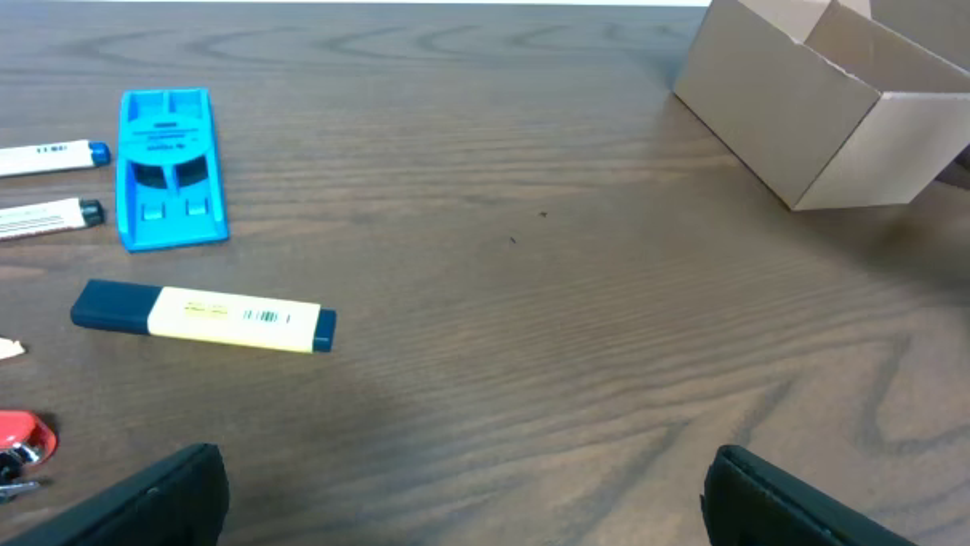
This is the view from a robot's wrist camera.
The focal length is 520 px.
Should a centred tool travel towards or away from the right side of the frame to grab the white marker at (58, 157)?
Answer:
Away from.
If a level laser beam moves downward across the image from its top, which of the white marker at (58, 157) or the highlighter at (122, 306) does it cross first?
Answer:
The white marker.
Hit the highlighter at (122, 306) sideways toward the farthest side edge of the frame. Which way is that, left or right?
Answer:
Right.
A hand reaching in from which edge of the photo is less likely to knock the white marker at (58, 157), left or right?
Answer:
Right.
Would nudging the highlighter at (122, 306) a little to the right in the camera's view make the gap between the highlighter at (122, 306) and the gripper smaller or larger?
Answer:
Smaller.
